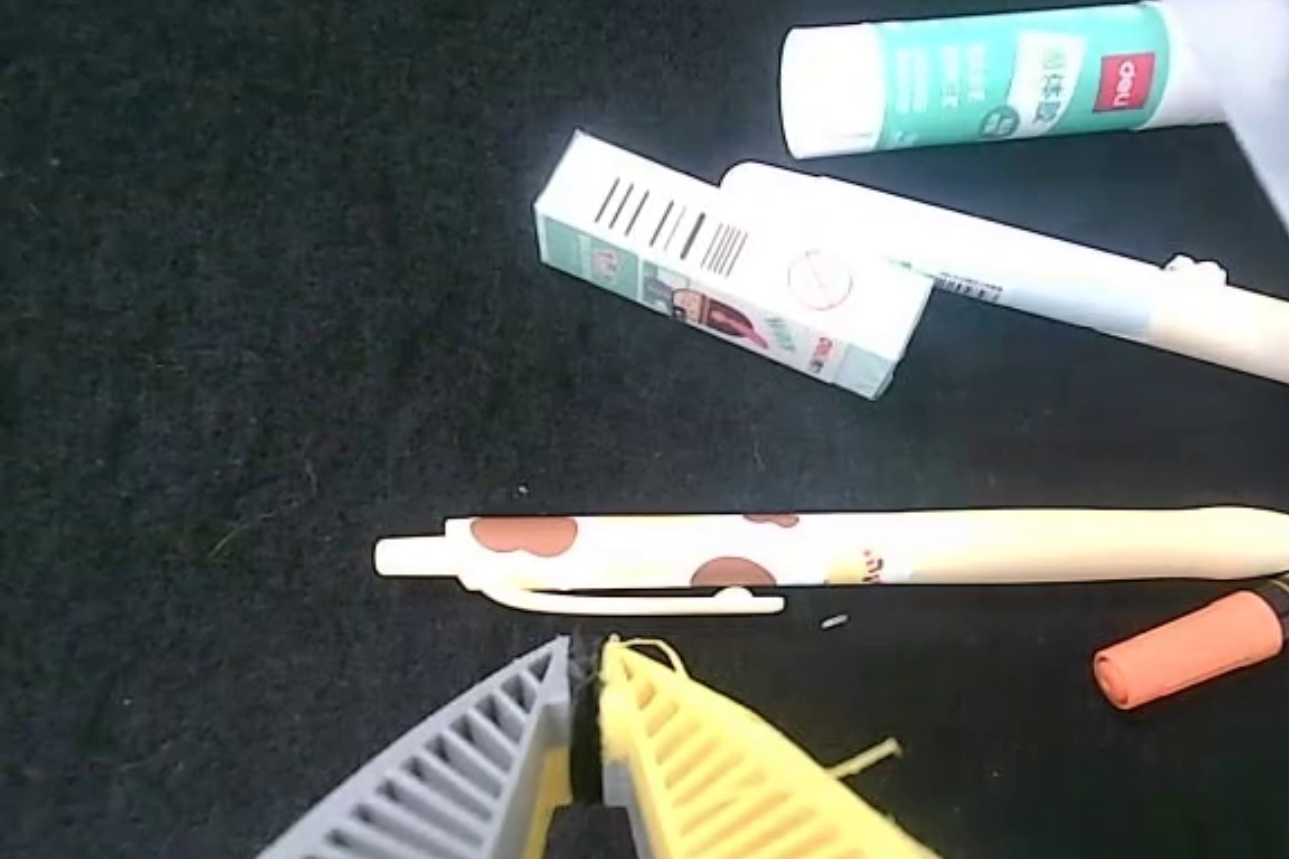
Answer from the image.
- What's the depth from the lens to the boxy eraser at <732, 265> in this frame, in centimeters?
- The depth is 16.1 cm.
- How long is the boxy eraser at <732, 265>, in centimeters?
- Around 6.3 cm, longest side.
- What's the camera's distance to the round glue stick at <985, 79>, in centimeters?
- 17.4 cm.
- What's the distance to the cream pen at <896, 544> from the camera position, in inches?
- Roughly 6.1 in from the viewpoint.
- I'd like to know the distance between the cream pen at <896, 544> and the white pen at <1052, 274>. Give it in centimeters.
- Close to 5.4 cm.
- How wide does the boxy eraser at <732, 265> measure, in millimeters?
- About 21 mm, judging by the image.
